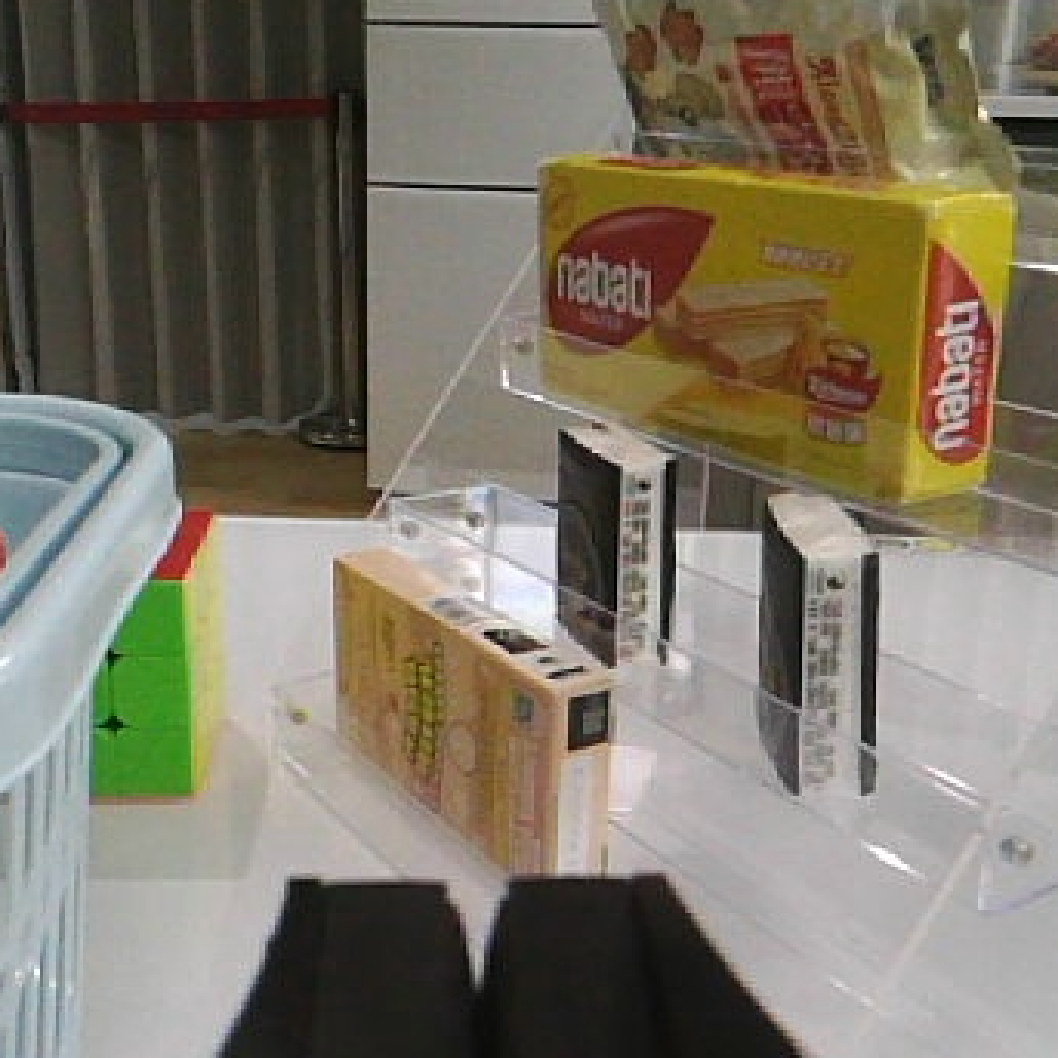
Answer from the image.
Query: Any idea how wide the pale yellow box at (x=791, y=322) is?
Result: Approximately 95 mm.
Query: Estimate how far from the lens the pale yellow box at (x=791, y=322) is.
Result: Depth: 487 mm.
